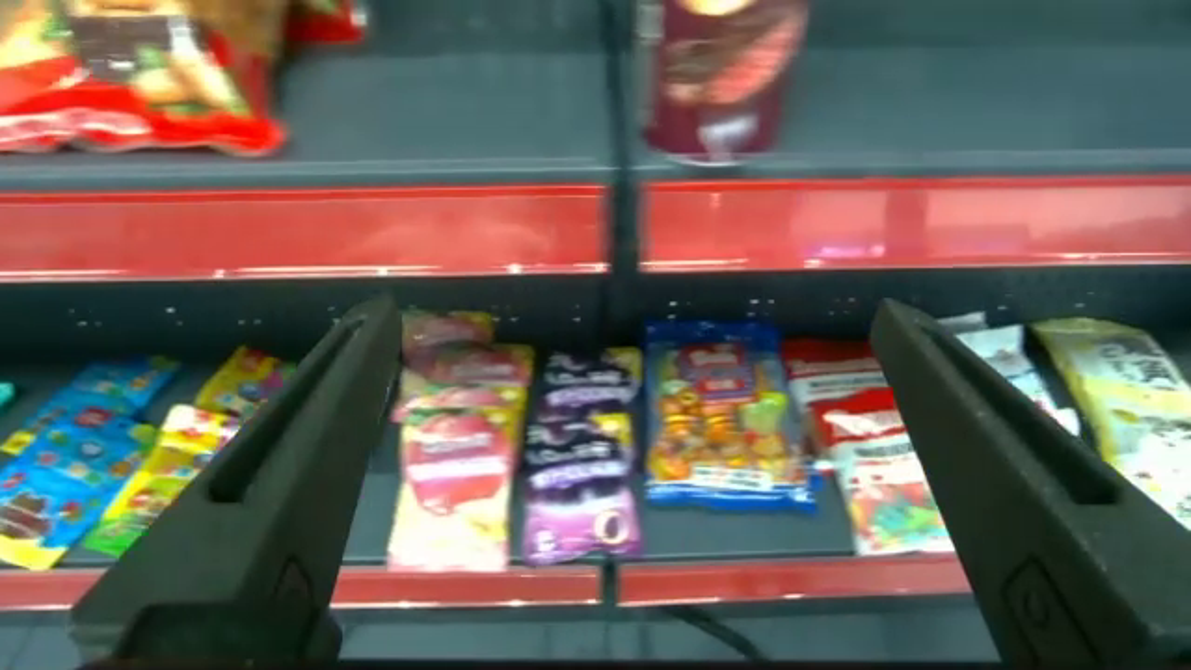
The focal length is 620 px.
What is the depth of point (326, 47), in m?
0.380
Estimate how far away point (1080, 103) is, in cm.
31.6
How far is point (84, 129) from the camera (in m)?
0.284
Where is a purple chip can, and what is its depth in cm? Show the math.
Pixel: (715, 84)
Opposite edges: (656, 70), (784, 86)
Size in the image = √((784 − 656)² + (86 − 70)²) = 129 px
Actual size ≈ 5.2 cm
Depth = focal length × actual size / size in the image = 620 × 5.2 / 129 = 25.0 cm
